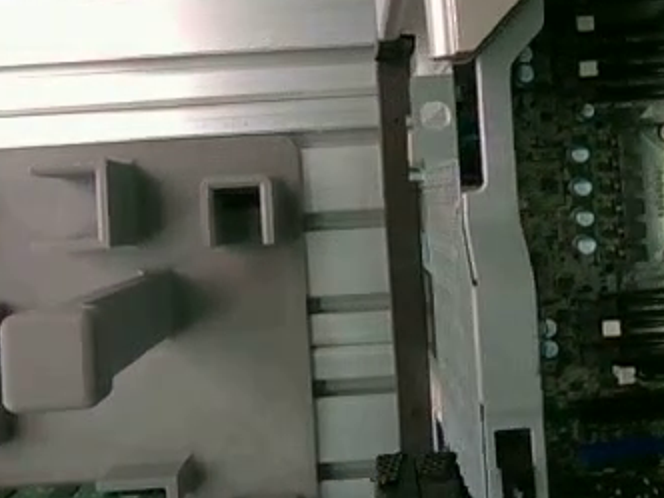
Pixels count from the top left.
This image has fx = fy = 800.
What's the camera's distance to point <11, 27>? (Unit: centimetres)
38.0

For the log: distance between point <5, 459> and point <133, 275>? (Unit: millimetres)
104

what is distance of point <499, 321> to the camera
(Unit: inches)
8.3

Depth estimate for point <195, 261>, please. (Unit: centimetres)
37.9

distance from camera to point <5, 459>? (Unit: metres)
0.386

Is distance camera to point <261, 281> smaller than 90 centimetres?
Yes.

